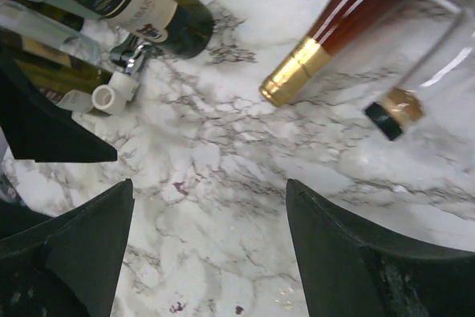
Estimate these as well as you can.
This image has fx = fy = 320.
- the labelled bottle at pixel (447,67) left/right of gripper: right
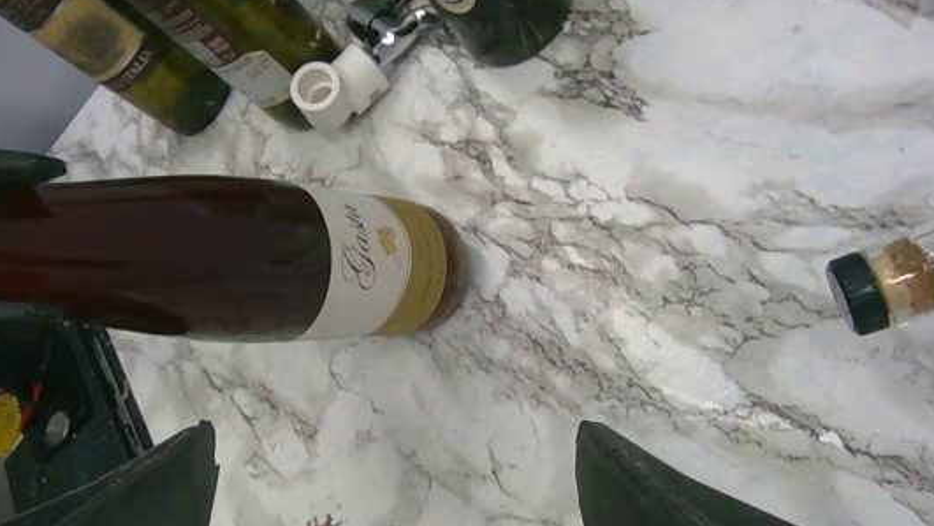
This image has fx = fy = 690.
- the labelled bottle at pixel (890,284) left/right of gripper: right
